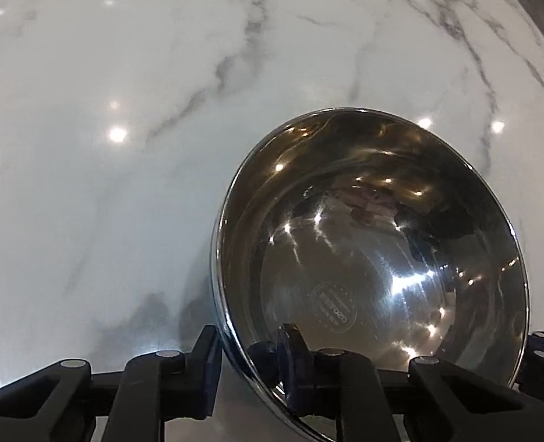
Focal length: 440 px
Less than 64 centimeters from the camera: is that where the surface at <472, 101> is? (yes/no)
Yes
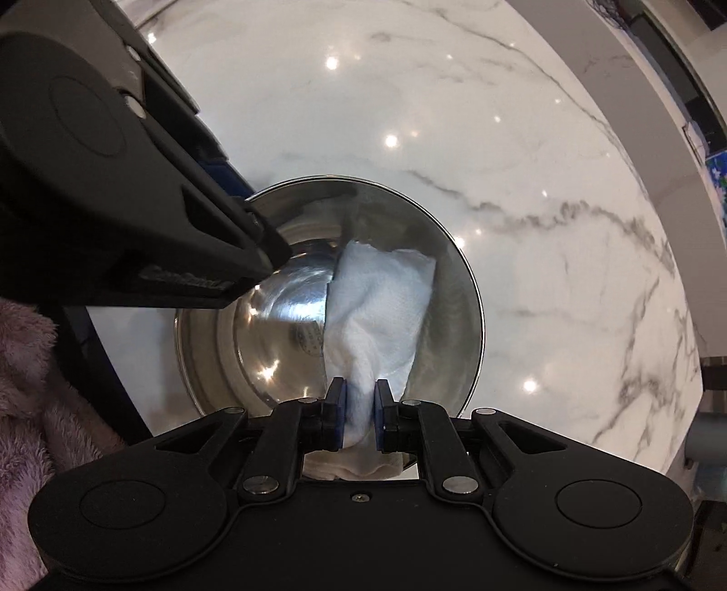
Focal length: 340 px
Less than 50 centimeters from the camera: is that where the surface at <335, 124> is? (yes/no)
Yes
